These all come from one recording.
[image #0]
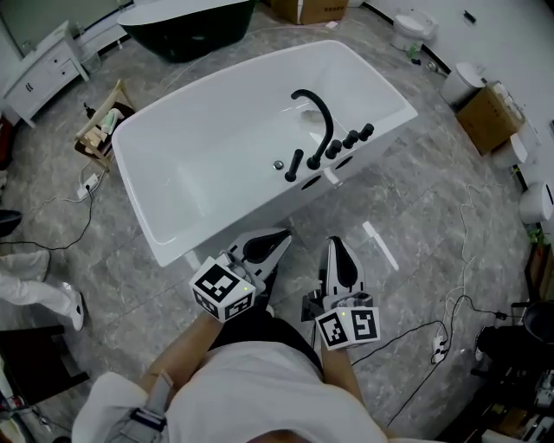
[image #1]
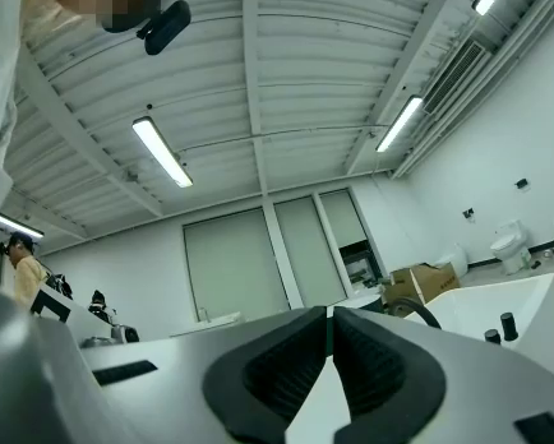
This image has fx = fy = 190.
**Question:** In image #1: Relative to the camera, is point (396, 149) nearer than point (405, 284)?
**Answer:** no

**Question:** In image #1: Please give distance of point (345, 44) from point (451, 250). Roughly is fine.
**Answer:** About 3.9m.

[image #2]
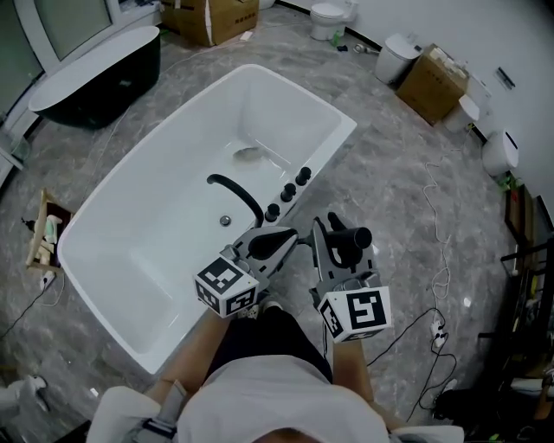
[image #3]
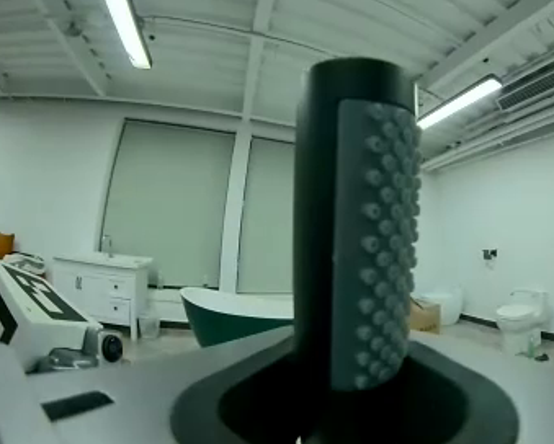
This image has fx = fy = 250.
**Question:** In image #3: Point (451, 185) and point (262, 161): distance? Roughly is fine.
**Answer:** roughly 3.1m

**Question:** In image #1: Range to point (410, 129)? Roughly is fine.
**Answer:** Looks like 2.8m.

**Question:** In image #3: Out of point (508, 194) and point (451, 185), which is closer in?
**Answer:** That's point (508, 194).

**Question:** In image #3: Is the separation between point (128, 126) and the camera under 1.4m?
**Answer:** no

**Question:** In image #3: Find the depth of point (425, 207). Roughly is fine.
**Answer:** The depth is 3.6m.

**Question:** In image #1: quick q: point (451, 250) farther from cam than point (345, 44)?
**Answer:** yes

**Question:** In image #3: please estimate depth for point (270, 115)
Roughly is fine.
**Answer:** It's 3.2m away.

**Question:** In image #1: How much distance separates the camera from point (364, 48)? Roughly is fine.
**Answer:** 1.4m, roughly.

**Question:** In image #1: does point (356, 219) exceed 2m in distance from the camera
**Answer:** yes

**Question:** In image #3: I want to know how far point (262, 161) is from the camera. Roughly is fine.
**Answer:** About 3.4m.

